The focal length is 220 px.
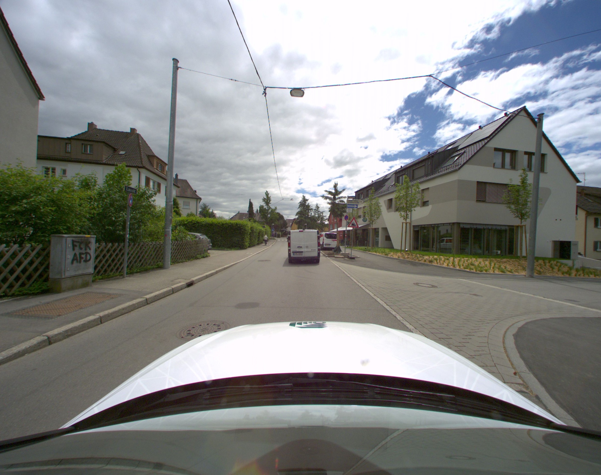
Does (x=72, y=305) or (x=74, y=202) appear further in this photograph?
(x=74, y=202)

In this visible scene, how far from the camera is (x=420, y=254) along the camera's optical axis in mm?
16358

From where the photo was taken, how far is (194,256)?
12.5 meters

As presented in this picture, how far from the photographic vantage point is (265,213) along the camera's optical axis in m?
63.9

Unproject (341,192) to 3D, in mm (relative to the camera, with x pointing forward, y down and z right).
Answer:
(19586, -3742, 3244)

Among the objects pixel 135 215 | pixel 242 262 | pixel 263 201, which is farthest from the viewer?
pixel 263 201

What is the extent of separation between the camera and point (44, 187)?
5362 millimetres

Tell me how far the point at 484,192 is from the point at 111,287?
24.8 meters

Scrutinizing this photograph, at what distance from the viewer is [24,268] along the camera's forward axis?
15.8 feet

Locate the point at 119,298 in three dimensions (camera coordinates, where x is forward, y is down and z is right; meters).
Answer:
(5.20, 1.41, -4.28)

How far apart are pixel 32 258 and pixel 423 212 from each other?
2486cm

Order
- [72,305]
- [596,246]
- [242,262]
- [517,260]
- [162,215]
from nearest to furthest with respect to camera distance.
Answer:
[72,305] → [162,215] → [242,262] → [517,260] → [596,246]

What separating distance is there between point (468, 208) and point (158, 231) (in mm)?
21748

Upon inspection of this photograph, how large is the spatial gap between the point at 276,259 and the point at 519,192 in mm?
17829

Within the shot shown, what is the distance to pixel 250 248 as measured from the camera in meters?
23.7

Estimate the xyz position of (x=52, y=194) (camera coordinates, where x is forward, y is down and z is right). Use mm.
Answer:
(5841, -1079, -6555)

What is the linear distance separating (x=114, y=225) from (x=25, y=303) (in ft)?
11.4

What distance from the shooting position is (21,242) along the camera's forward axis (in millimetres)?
5091

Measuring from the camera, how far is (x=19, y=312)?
3997mm

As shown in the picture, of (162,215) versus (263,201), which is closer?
(162,215)

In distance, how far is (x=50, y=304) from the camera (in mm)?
4485

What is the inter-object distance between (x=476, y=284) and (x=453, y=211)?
38.9 feet

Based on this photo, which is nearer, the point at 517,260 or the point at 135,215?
the point at 135,215
